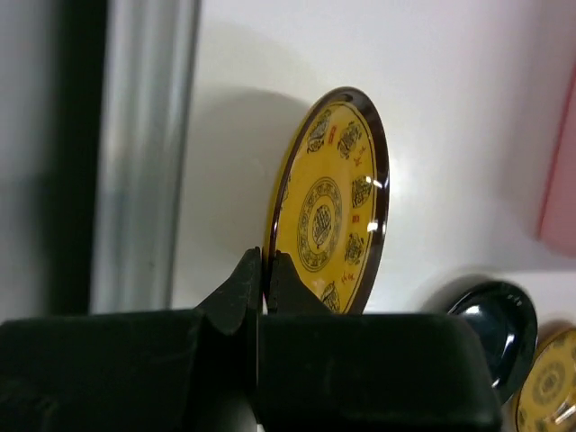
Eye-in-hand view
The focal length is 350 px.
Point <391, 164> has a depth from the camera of 27.1 cm.
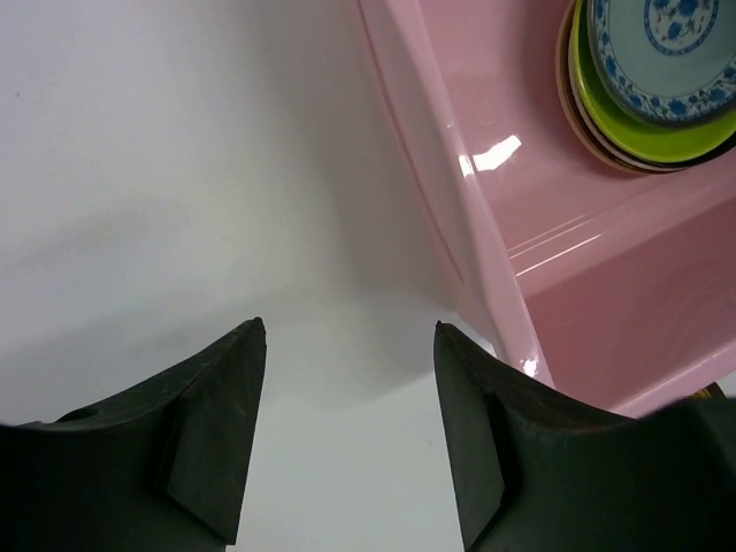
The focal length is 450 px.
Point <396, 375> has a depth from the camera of 32.5 cm.
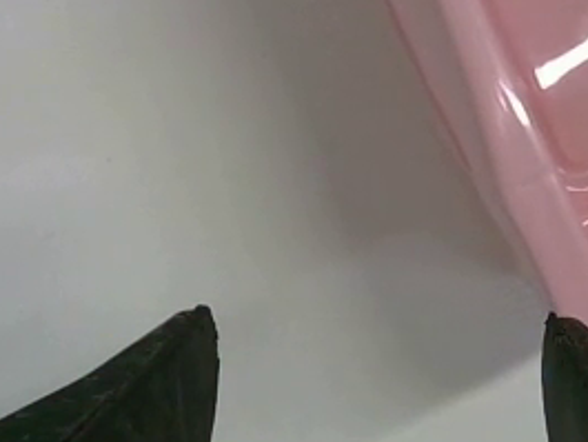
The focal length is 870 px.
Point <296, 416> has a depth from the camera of 34.9 cm.
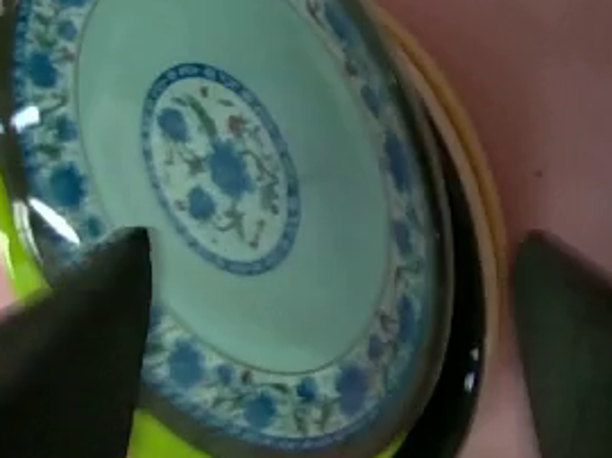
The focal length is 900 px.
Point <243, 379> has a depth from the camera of 22.8 cm.
